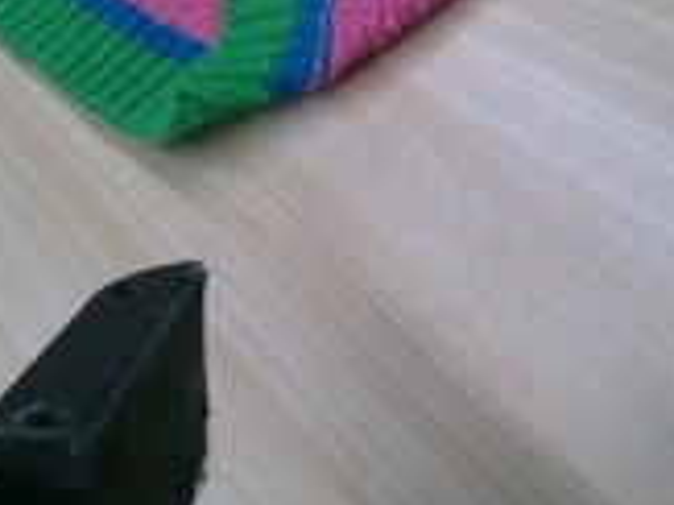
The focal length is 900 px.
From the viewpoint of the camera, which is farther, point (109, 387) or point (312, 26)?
point (312, 26)

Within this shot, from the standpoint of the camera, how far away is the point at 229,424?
0.460 feet

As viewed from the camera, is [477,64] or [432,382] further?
[477,64]

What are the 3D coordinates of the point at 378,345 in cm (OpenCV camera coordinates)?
(0.7, 1.4, 13.8)

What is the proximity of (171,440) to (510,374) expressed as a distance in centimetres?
6.0

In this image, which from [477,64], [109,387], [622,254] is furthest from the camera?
[477,64]

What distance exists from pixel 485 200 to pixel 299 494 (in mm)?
54

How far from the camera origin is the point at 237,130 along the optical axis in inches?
6.56

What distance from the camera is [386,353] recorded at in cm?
13.7

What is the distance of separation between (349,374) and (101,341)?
6.3 cm

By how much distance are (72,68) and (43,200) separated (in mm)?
29

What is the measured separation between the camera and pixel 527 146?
14.5cm

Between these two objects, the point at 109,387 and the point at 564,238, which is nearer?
the point at 109,387

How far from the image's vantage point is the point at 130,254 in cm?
16.2

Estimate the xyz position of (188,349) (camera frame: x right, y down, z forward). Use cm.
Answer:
(-1.5, 1.0, 9.0)

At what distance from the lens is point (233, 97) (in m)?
0.160

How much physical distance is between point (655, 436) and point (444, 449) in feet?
0.095

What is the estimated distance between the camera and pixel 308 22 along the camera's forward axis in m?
0.162

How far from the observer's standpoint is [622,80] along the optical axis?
14.5cm

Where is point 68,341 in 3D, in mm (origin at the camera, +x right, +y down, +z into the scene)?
(-23, 8, 79)

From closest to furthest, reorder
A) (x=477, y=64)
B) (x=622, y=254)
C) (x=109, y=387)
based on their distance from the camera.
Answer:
(x=109, y=387)
(x=622, y=254)
(x=477, y=64)

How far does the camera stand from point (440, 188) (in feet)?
0.481
